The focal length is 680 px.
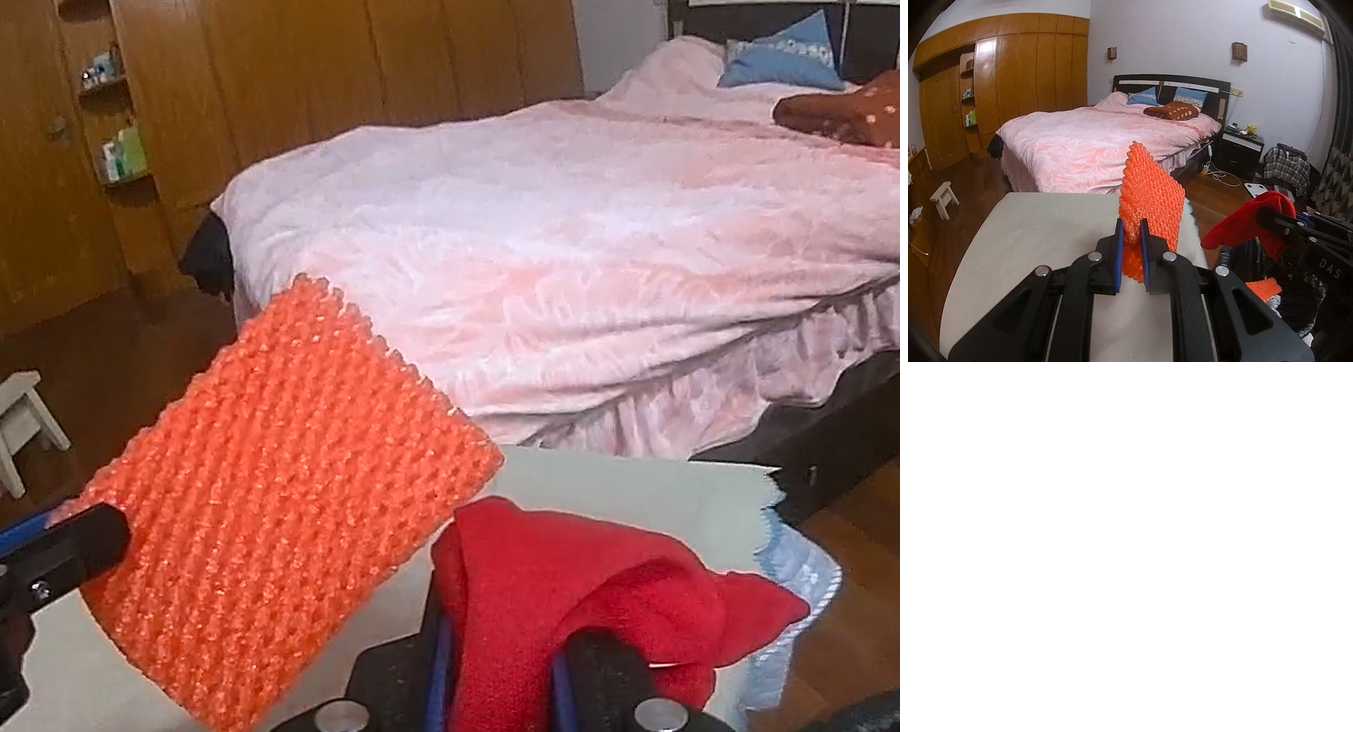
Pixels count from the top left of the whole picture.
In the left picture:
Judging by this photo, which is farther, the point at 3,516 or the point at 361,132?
the point at 361,132

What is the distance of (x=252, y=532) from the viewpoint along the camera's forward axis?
192mm

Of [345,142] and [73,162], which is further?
[73,162]

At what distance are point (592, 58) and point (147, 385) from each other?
279.2cm

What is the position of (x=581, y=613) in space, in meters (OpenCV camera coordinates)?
(0.020, 0.038, 0.099)

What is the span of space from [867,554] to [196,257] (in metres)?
1.83

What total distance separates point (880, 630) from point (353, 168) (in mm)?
1485

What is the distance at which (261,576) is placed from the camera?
188 mm

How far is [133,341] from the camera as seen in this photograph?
2682mm

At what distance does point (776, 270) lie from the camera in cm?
82.6

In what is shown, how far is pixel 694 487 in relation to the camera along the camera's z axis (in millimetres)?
430

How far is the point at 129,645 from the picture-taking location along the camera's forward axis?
6.57 inches

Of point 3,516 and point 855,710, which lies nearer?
point 855,710

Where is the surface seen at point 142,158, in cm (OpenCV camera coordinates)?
(-147.6, -101.3, 289.4)

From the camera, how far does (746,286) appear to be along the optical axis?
805 millimetres

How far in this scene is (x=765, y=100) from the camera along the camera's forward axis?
172.8 cm

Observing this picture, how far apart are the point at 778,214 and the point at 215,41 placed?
2.75 metres
